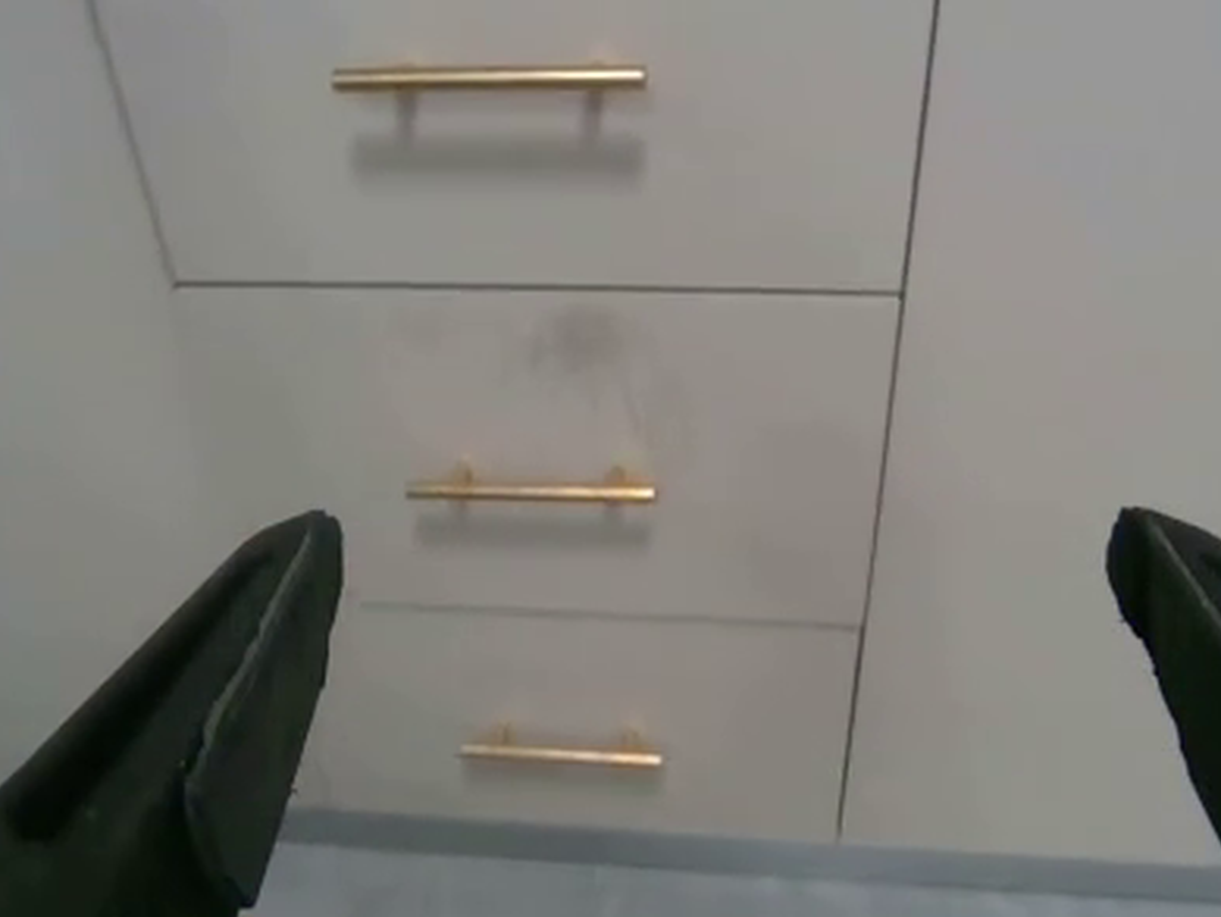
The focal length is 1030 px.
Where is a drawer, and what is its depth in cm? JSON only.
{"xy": [718, 176], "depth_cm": 55.6}
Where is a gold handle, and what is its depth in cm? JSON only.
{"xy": [630, 755], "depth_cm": 81.3}
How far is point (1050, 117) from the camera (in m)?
0.528
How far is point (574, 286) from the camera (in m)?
0.598
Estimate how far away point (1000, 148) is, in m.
0.539
